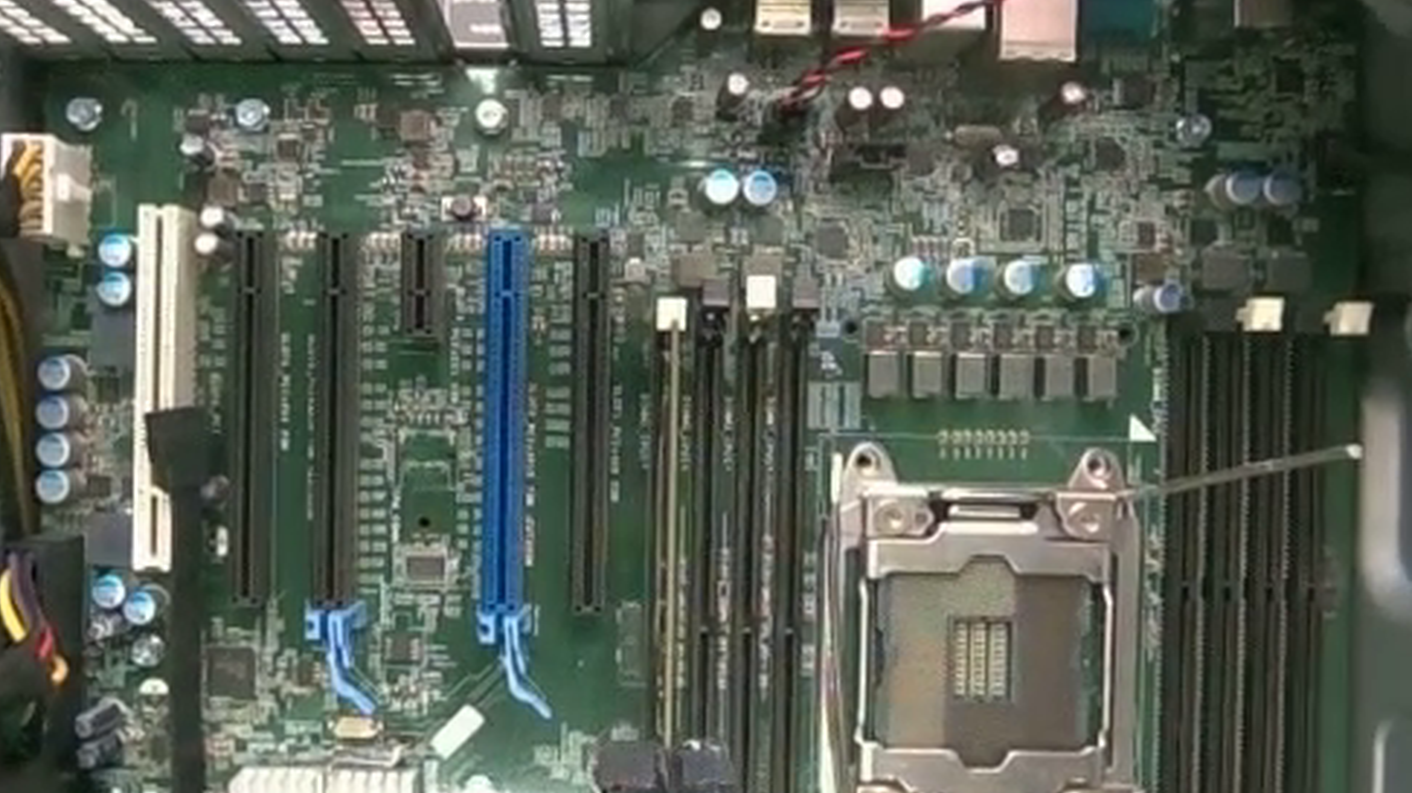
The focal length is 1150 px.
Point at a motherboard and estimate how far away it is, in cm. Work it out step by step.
Location: (666, 405)
Endpoints: (38, 477), (1348, 490)
Apparent size = √((1348 - 38)² + (490 - 477)²) = 1310 px
Real size ≈ 31.9 cm
Depth = focal length × real size / apparent size = 1150 × 31.9 / 1310 = 28.0 cm
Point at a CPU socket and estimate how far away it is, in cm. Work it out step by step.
Location: (977, 608)
Endpoints: (820, 657), (1140, 657)
Apparent size = 1140 - 820 = 320 px
Real size ≈ 7.8 cm
Depth = focal length × real size / apparent size = 1150 × 7.8 / 320 = 28.0 cm
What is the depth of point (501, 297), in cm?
27.1
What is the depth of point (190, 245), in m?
0.274
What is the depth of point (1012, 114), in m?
0.279
